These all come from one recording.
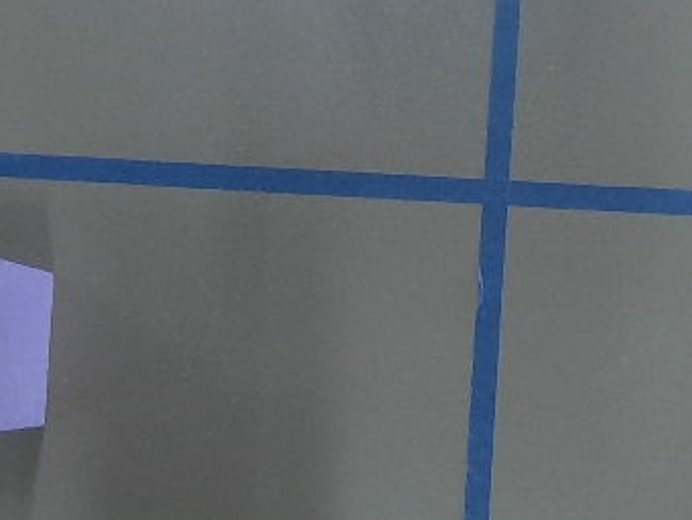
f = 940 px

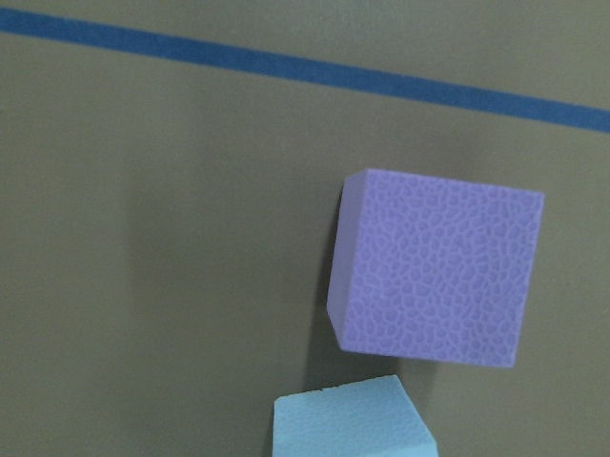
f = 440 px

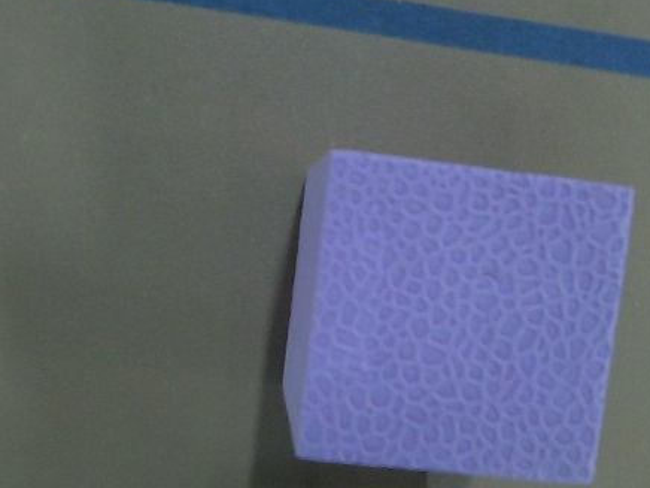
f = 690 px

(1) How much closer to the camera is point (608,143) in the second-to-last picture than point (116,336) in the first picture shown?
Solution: 16.9 centimetres
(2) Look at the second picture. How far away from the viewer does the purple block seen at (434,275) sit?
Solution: 14.6 centimetres
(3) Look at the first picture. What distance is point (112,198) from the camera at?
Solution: 38.2 centimetres
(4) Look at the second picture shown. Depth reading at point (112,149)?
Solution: 19.7 centimetres
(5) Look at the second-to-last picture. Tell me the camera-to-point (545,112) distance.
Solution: 20.4 centimetres
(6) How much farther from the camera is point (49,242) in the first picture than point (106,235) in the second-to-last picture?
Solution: 18.1 centimetres
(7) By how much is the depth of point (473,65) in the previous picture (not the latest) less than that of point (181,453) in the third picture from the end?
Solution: 16.9 centimetres
